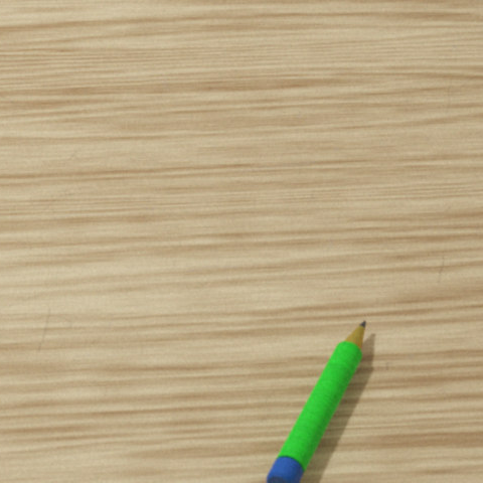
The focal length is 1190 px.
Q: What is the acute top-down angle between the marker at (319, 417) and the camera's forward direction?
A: around 26 deg
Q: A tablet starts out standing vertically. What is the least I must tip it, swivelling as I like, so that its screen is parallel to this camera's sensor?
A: around 36 deg
